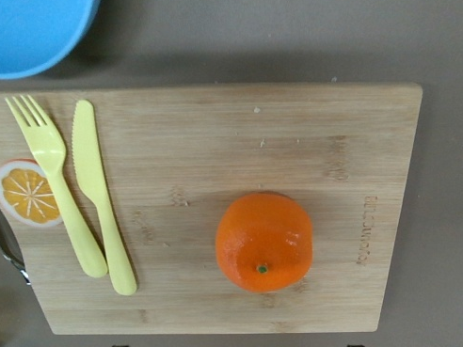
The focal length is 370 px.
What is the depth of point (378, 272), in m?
0.329
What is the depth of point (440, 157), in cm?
28.7
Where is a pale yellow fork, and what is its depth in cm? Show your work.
Pixel: (54, 178)
Endpoints: (23, 95), (104, 274)
Size in the image = sqrt((104 - 23)^2 + (274 - 95)^2) = 196 px
True size: about 15.4 cm
Distance = focal length * true size / size in the image = 370 * 15.4 / 196 = 29.1 cm
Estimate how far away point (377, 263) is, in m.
0.324
